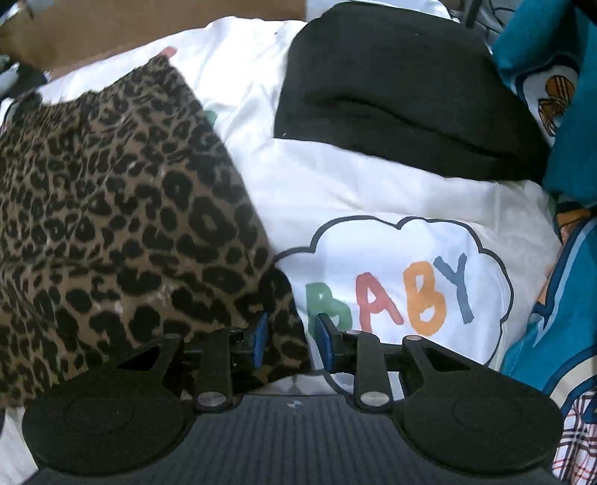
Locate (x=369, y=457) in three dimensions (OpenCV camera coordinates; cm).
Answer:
(1.3, 3.8, 4.1)

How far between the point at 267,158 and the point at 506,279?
223 millimetres

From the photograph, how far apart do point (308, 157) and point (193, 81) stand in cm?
19.3

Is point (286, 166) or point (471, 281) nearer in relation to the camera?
point (471, 281)

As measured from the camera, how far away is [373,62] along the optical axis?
0.225 meters

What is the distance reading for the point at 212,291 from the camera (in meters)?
0.175

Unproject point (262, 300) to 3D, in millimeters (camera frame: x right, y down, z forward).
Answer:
(-23, 29, 178)

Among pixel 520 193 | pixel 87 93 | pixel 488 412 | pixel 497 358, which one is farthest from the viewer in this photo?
pixel 87 93

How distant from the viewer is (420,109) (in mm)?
204

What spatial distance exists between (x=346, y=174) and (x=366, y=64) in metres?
0.130

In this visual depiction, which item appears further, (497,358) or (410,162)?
(410,162)

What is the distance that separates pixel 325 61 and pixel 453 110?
13.4cm

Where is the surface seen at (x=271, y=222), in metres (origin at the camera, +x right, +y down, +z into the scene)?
(-0.019, -0.023, 0.196)

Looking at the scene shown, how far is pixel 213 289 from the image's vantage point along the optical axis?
175 mm

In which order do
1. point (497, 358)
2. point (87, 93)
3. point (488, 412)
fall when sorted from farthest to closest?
point (87, 93)
point (497, 358)
point (488, 412)

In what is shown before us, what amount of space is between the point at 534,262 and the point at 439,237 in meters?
0.109

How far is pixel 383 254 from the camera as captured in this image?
18.9cm

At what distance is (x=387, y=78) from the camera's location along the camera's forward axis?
0.216m

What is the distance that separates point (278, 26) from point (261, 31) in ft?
0.117

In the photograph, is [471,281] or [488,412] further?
[471,281]

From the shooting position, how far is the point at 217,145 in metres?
0.211

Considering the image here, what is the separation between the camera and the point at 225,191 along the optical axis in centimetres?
19.6

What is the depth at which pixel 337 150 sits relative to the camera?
22.0cm
